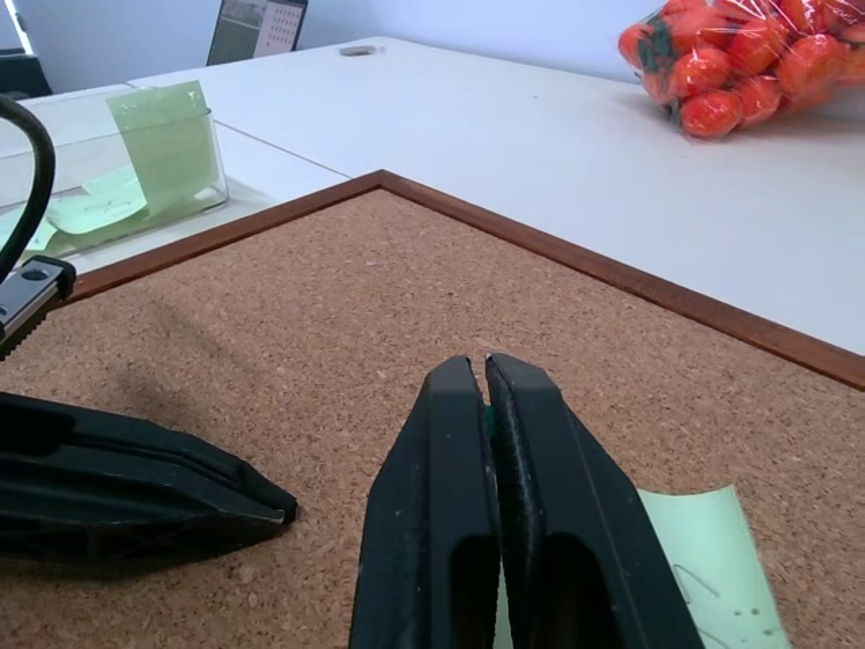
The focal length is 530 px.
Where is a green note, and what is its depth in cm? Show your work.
Pixel: (164, 122)
Opposite edges: (151, 89), (192, 197)
Size in pixels = sqrt((192 - 151)^2 + (197 - 89)^2) = 116 px
Real size: about 6.1 cm
Distance from the camera = focal length * real size / size in pixels = 530 * 6.1 / 116 = 27.9 cm
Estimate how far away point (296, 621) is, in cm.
11.9
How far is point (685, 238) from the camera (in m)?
0.28
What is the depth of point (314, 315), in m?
0.22
